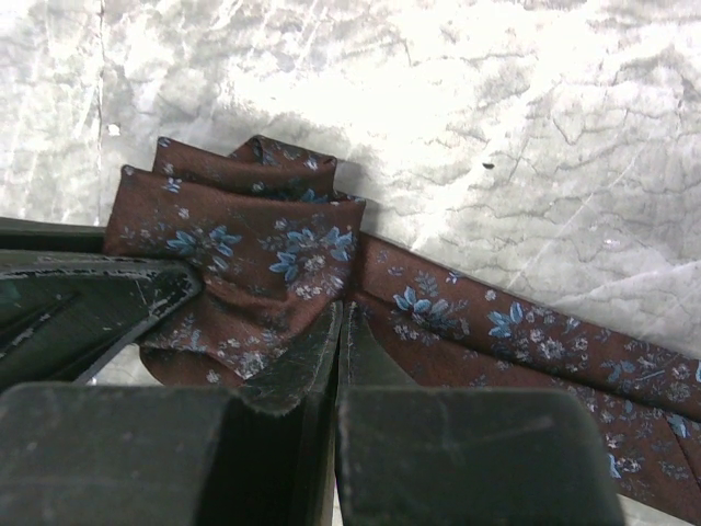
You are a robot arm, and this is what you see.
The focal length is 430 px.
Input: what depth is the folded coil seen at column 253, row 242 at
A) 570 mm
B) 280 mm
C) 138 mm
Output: C
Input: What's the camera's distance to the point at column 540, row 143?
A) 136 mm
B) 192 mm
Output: A
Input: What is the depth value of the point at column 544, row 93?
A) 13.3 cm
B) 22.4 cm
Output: A
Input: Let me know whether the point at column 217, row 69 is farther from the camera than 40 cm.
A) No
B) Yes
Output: A
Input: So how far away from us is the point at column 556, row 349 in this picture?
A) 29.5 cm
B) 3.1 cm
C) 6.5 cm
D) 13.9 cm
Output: D
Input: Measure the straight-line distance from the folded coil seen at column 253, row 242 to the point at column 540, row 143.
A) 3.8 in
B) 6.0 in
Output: A
